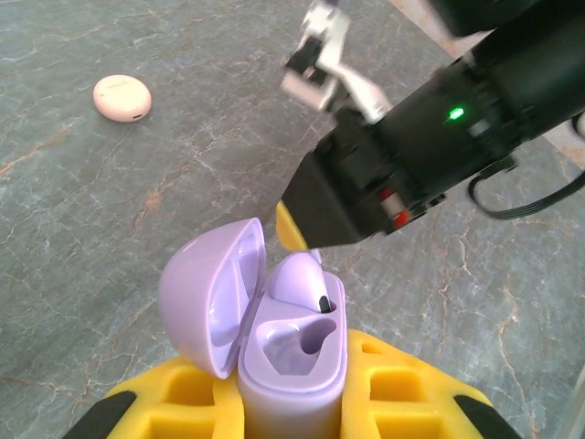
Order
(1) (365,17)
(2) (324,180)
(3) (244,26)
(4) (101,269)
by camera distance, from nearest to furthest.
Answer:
(2) (324,180), (4) (101,269), (3) (244,26), (1) (365,17)

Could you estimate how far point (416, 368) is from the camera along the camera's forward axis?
6.9 cm

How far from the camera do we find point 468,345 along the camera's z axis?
32.2 centimetres

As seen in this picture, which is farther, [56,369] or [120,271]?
[120,271]

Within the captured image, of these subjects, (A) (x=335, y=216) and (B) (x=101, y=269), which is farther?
(B) (x=101, y=269)

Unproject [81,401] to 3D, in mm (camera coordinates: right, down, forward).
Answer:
(-127, 112, 219)

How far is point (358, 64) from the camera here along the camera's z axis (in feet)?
1.66

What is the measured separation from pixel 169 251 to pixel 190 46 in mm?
265

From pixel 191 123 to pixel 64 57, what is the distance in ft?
0.47

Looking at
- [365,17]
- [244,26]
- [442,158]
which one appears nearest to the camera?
[442,158]

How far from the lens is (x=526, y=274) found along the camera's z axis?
15.31 inches

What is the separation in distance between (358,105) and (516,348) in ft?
0.95

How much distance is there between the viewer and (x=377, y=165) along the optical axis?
17.3cm

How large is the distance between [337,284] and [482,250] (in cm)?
35.9

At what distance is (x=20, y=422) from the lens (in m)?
0.21

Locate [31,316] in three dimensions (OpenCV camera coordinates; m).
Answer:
(-0.168, 0.063, 0.234)

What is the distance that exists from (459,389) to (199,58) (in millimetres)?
432

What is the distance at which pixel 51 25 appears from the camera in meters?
0.37

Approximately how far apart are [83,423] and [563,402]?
0.41 metres

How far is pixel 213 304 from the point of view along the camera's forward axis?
0.07 meters

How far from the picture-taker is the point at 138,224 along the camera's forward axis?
0.29 m

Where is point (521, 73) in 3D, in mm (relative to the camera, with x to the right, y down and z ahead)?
(102, -64, 155)
